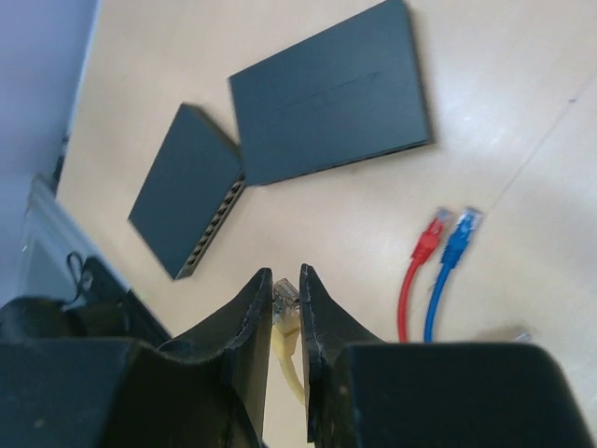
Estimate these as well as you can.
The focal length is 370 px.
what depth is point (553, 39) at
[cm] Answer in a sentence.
The z-distance from the camera to point (553, 39) is 21.6 centimetres.
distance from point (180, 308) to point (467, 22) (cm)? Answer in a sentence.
A string stretched from point (180, 308) to point (467, 22) would measure 39.1 centimetres.
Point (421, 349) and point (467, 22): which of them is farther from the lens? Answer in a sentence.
Depth comparison of point (421, 349) and point (467, 22): the farther is point (467, 22).
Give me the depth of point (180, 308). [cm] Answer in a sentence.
In camera coordinates, point (180, 308) has a depth of 43.2 centimetres.
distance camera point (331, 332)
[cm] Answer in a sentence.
From the look of it, point (331, 332) is 8.2 centimetres from the camera.
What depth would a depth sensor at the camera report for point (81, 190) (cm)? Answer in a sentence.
Point (81, 190) sits 51.5 centimetres from the camera.
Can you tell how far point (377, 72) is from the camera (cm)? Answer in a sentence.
The camera sees point (377, 72) at a depth of 25.1 centimetres.
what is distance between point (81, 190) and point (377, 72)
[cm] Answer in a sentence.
Measured point to point, point (81, 190) and point (377, 72) are 45.1 centimetres apart.
